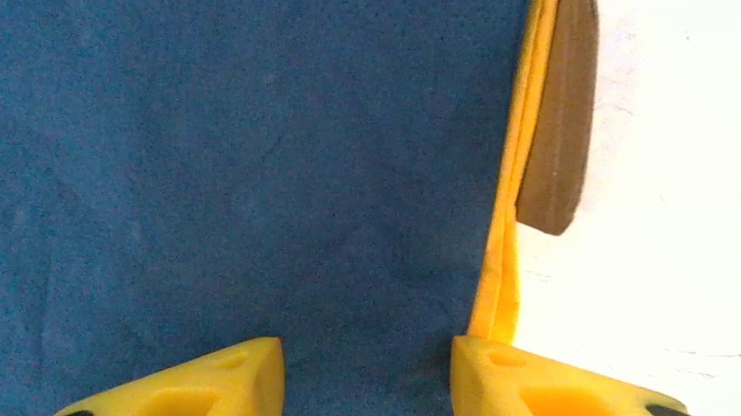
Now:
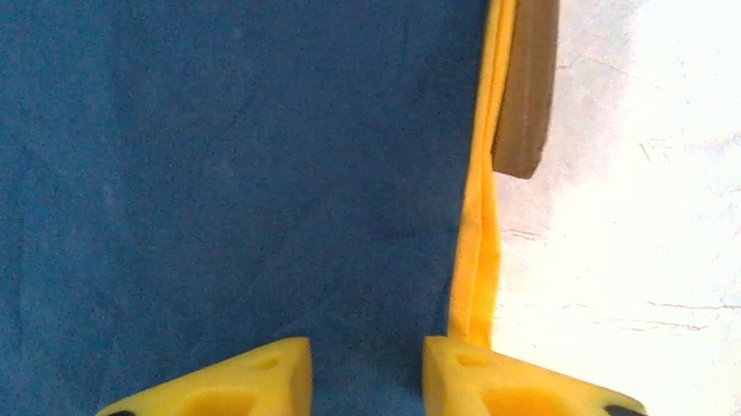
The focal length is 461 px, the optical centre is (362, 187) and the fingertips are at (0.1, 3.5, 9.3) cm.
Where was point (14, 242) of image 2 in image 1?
[41, 273]
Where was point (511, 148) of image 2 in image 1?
[538, 203]
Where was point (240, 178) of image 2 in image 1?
[265, 217]
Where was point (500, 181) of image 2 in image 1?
[525, 233]
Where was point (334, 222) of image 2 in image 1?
[356, 263]
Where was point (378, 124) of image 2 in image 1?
[404, 170]
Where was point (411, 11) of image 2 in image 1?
[442, 62]
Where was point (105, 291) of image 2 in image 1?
[128, 323]
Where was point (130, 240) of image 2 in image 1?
[155, 273]
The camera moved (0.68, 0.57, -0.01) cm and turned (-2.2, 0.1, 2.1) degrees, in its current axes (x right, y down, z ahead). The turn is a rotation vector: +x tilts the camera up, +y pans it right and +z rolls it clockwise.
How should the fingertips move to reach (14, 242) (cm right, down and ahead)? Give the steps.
Match in image 1: (41, 273)
Lens distortion: small
Corrected for the turn = (41, 273) rotated by (2.2, -0.1, -2.1) degrees = (45, 267)
Parallax in x = 45 - 14 = 31 px
Pixels from centre = 45 - 362 = -317 px
Depth = (focal length * move right - pixels from centre * move ahead) / parallax = (461 * 0.68 - (-317) * (-0.01)) / 31 = (313.48 - 3.17) / 31 = 310.31 / 31 = 10.0 cm
Right of the camera ≈ -7.7 cm
Down from the camera ≈ 1.2 cm
From the fingertips = (right, down, depth) - fingertips = (-7.7, 1.2, 10.0) - (0.1, 3.5, 9.3) = (-7.8, -2.3, 0.7) cm
Is that point where the fingertips would close? no
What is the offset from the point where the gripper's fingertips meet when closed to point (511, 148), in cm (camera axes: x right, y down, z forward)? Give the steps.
Match in image 1: (538, 203)
Lens distortion: small
Corrected for the turn = (538, 203) rotated by (2.2, -0.1, -2.1) degrees = (537, 179)
Parallax in y = 179 - 148 = 31 px
Pixels from centre = 179 - 187 = -8 px
Depth = (focal length * move down - pixels from centre * move ahead) / parallax = (461 * 0.57 - (-8) * (-0.01)) / 31 = (262.77 - 0.08) / 31 = 262.69 / 31 = 8.5 cm
Right of the camera = (x - centre x) * depth / focal length = (511 - 362) * 8.5 / 461 = 2.7 cm
Down from the camera = (y - centre y) * depth / focal length = (148 - 187) * 8.5 / 461 = -0.7 cm
From the fingertips = (right, down, depth) - fingertips = (2.7, -0.7, 8.5) - (0.1, 3.5, 9.3) = (2.6, -4.2, -0.8) cm
Is that point where the fingertips would close? no
